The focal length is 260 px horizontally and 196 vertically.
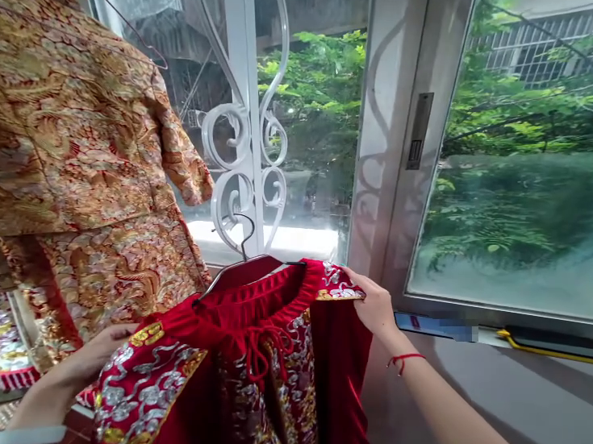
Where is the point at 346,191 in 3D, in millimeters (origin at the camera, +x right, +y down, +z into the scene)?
(119, -99, 649)

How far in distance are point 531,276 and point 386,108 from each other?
22.98 inches

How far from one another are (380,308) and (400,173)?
0.371 meters

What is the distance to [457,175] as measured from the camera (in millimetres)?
2666

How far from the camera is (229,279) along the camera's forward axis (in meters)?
0.331

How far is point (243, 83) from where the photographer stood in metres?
0.305

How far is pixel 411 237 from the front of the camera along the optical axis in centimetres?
64.9

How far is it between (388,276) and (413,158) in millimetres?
386

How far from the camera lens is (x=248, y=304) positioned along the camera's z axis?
387 mm

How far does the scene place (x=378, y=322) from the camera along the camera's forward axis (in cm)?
42.2

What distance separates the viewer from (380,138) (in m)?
0.568

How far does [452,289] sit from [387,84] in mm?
637

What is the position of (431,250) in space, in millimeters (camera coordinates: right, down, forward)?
(1058, 308, 2204)

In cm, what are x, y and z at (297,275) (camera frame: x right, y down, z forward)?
(0.0, 11.8, 43.2)

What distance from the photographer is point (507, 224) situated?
86.86 inches

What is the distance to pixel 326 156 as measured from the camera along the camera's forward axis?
3.024m

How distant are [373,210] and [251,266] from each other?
39.1cm

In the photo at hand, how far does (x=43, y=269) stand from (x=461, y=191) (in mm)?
2905
